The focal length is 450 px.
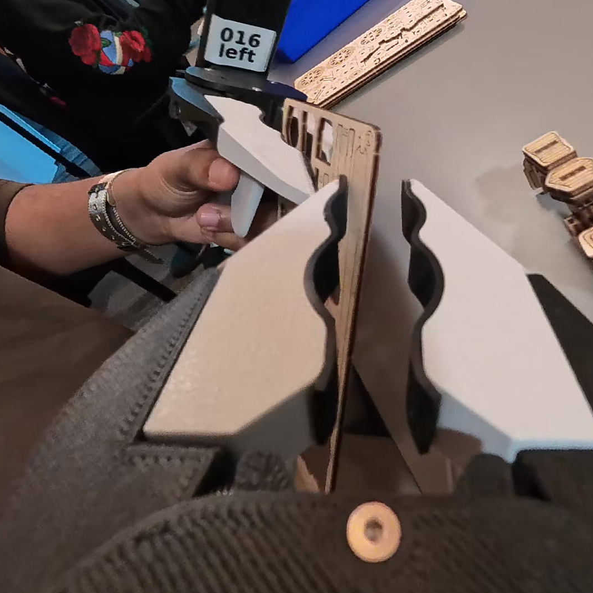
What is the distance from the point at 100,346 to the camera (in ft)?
1.08

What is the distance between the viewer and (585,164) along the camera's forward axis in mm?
140

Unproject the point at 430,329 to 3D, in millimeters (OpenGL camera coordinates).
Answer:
(24, -6, -79)

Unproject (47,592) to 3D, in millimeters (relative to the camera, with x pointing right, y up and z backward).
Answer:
(-26, -31, -60)

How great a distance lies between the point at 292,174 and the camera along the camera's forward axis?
0.18 m

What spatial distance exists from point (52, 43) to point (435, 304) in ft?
3.33

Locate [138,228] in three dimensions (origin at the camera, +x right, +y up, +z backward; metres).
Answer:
(-0.109, 0.052, -0.343)

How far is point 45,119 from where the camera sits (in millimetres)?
1021

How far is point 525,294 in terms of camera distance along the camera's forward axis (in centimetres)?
8.3

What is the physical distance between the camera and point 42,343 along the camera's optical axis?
1.013 ft

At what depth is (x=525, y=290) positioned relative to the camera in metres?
0.08

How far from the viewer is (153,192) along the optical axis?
298 millimetres

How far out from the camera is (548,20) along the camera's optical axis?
0.841ft
